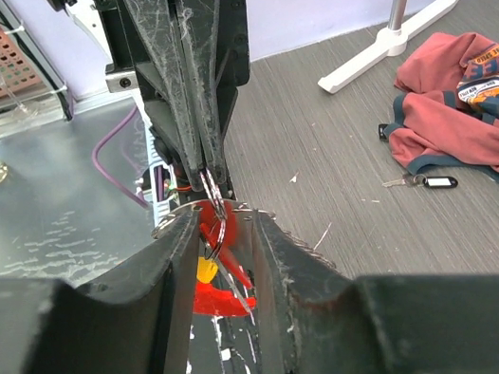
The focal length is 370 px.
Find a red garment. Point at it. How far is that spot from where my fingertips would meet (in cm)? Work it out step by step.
Where the fingertips would meet: pixel (224, 218), depth: about 14.9 cm
Red garment: pixel (438, 129), depth: about 55.0 cm
Forward = object depth - fingertip depth = 55.0 - 14.9 = 40.1 cm
Right of the fingertips: about 31.3 cm
Down from the fingertips: about -8.4 cm
Total distance = sqrt(forward^2 + right^2 + down^2) = sqrt(40.1^2 + 31.3^2 + (-8.4)^2) = 51.6 cm
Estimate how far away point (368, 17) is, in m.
0.838
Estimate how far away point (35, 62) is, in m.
0.736
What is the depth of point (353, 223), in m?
0.538
